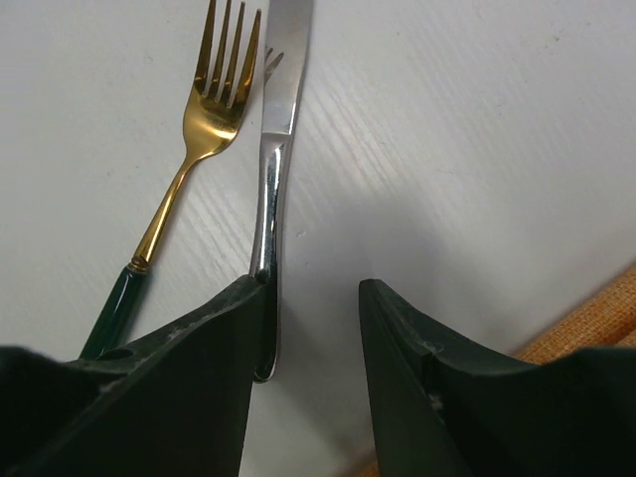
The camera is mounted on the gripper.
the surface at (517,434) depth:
1.6 inches
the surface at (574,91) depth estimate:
5.5 inches
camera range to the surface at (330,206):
6.0 inches
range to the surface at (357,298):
6.0 inches
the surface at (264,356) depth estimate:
6.1 inches
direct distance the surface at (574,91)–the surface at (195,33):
5.7 inches
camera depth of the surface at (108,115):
6.4 inches
